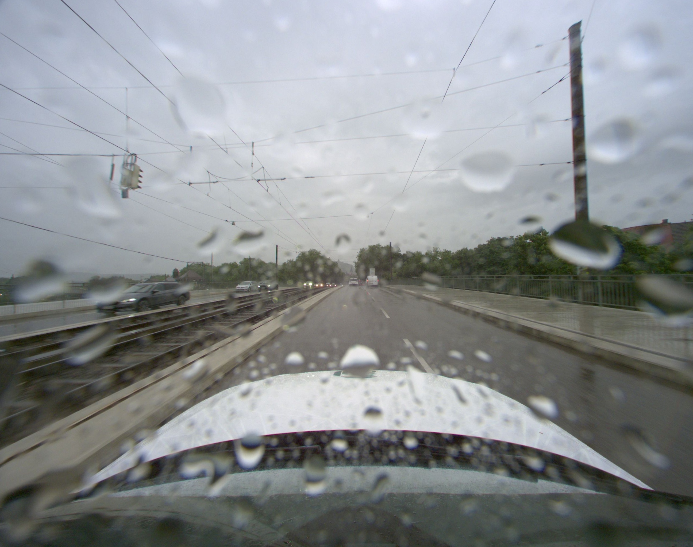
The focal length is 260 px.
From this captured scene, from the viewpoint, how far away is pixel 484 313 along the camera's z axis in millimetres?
9044

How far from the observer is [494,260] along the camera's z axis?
188ft

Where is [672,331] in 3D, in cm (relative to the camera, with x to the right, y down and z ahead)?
(706, 128, 569)

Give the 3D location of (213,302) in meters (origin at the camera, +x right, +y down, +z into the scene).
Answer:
(-7.78, 1.70, 14.62)

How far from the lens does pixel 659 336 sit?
5380mm

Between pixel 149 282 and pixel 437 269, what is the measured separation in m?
65.6

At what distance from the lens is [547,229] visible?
1885 inches

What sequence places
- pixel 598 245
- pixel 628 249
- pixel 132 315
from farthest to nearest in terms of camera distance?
1. pixel 598 245
2. pixel 628 249
3. pixel 132 315

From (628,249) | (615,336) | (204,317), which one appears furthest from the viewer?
(628,249)

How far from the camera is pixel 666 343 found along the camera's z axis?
15.7ft

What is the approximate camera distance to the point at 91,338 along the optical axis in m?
6.35

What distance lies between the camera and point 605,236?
29.7m

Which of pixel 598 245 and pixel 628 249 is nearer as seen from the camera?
pixel 628 249

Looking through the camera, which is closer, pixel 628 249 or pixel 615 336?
pixel 615 336

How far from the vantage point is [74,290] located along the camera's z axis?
62.3ft

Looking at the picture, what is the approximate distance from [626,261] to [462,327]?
114ft

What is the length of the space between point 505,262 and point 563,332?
189ft

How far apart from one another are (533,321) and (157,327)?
10.6 meters

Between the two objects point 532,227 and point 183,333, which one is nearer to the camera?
point 183,333

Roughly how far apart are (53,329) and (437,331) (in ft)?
36.3

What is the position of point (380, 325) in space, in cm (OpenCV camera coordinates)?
(86, 157, 767)

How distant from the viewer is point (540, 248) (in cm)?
4919

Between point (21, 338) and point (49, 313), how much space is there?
999cm
